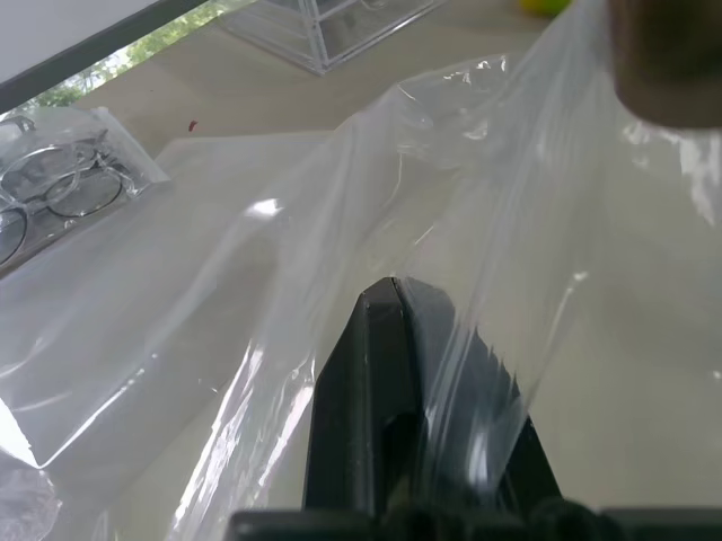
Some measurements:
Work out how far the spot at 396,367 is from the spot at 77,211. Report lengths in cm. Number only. 24.6
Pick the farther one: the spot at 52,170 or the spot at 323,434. spot at 52,170
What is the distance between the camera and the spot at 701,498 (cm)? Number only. 13.5
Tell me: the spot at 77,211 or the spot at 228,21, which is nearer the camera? spot at 77,211
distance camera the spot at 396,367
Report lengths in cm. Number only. 6.5
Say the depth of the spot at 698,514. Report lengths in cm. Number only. 4.9
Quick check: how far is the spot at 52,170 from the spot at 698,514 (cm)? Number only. 30.2
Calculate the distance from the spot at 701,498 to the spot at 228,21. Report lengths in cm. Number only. 48.1
